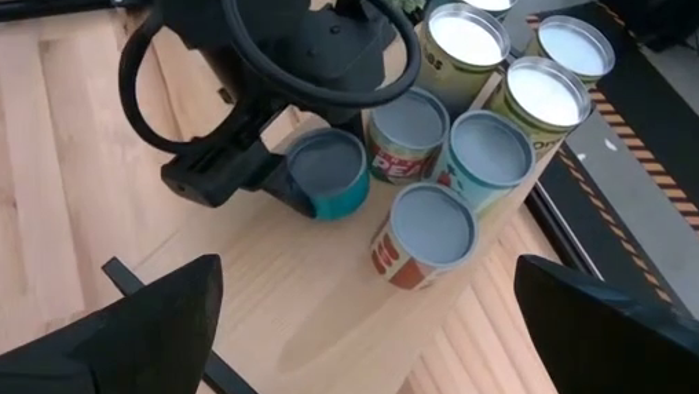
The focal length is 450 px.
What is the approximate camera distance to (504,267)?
1.784ft

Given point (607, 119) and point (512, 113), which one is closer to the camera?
point (512, 113)

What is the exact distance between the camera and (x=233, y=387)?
10.30 inches

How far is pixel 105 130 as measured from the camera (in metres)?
0.519

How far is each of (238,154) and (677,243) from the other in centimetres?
196.6

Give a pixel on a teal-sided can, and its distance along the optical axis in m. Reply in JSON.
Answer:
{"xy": [326, 172], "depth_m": 0.331}

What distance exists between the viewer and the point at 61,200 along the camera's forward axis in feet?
1.538

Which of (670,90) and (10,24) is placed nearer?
(10,24)

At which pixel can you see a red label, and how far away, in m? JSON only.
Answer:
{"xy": [405, 132], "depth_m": 0.356}

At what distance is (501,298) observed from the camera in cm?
52.4

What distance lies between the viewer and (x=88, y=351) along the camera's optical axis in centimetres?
6.0

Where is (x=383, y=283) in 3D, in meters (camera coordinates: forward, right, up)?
(0.346, 0.026, -0.066)

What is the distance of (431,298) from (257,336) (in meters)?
0.135

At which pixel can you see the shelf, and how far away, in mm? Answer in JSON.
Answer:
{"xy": [351, 316], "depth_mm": 328}

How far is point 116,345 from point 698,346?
0.271 feet

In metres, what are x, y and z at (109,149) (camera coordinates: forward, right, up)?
(0.508, -0.281, 0.056)

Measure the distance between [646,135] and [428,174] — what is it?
200.9 cm

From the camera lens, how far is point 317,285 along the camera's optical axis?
33.3 centimetres

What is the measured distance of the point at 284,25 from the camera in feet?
0.618

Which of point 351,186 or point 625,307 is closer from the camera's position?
point 625,307
